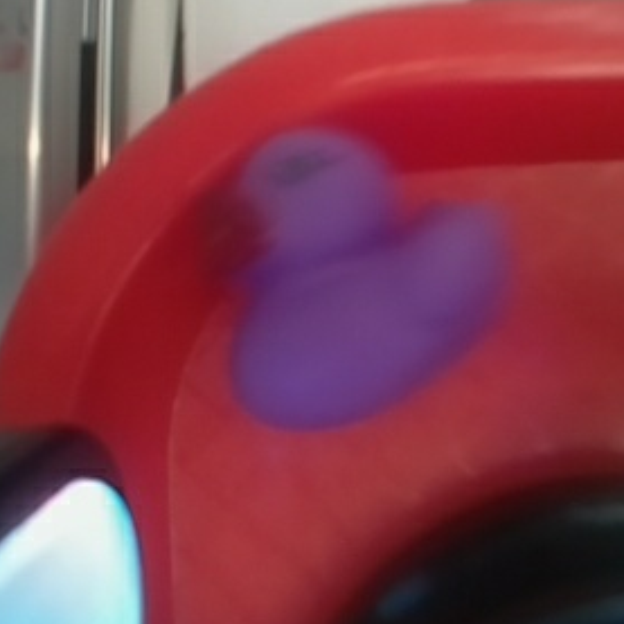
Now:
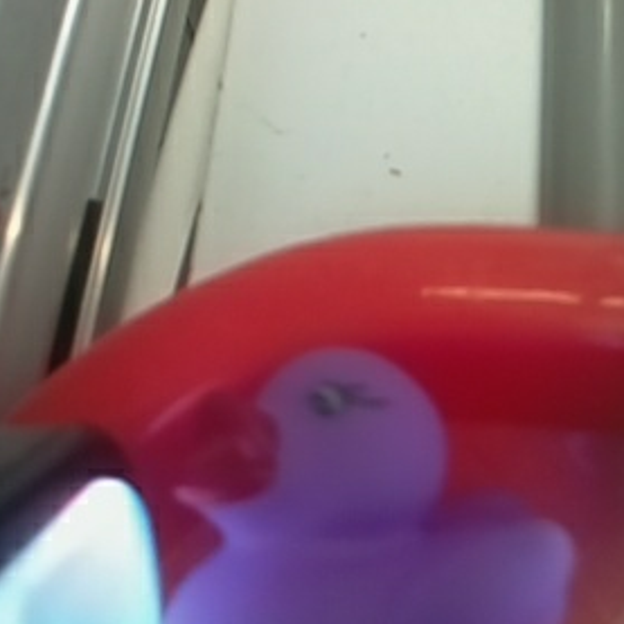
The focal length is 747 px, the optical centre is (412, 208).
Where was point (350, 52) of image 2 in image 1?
out of view
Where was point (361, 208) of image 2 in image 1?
[323, 16]
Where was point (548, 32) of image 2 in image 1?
out of view
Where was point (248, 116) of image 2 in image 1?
out of view
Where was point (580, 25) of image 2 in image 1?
out of view
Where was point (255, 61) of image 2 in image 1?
out of view
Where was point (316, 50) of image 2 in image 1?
out of view
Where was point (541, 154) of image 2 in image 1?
out of view
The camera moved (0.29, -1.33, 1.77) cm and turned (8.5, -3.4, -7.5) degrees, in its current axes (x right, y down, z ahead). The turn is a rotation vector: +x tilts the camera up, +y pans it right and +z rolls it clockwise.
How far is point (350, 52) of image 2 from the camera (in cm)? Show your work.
In image 1: out of view, so can't triangulate
Depth: about 10.6 cm
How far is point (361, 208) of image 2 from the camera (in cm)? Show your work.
In image 1: (323, 16)
Lens distortion: small
Corrected for the turn = (323, 16) rotated by (-8.5, 3.4, 7.5) degrees = (387, 124)
Parallax in y = 124 - 208 = -84 px
Pixels from centre = 124 - 208 = -84 px
Depth = (focal length * move down - pixels from centre * move ahead) / parallax = (747 * (-1.33) - (-84) * 1.77) / (-84) = (-993.51 - (-148.68)) / (-84) = -844.83 / (-84) = 10.1 cm
